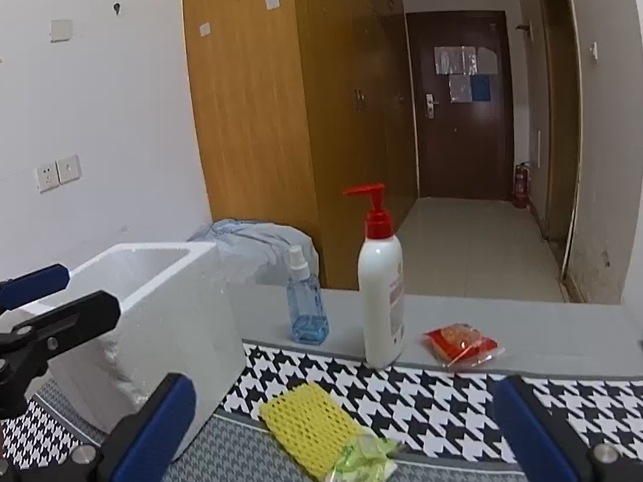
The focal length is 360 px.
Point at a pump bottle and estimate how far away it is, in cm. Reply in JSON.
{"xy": [381, 297], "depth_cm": 36.0}
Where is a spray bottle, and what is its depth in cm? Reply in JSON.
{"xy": [308, 303], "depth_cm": 43.5}
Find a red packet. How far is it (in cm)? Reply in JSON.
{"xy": [461, 344], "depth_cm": 38.1}
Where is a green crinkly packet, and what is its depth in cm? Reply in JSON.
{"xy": [352, 479], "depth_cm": 24.1}
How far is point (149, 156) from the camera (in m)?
1.29
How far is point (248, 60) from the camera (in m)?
1.29
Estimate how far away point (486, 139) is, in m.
3.33
